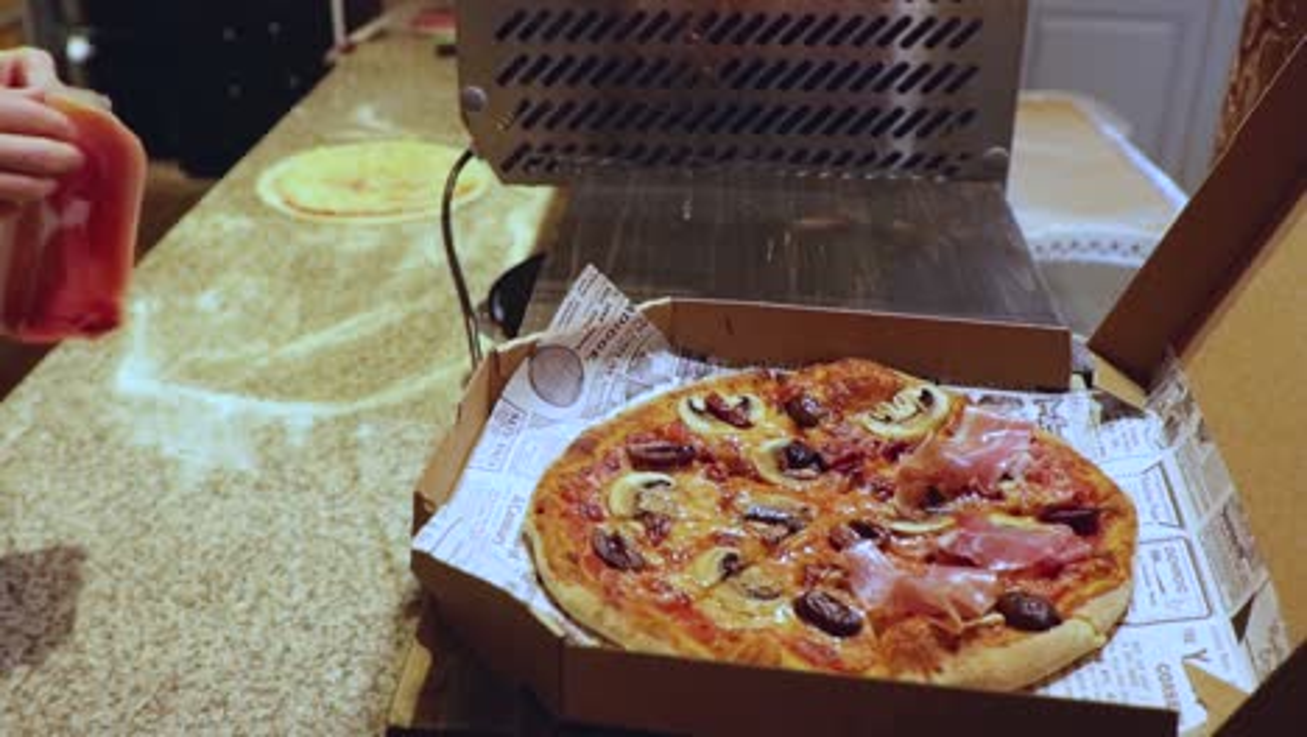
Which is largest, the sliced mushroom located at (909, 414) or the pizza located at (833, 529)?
the pizza

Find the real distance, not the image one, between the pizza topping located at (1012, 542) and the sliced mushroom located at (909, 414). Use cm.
about 13.6 cm

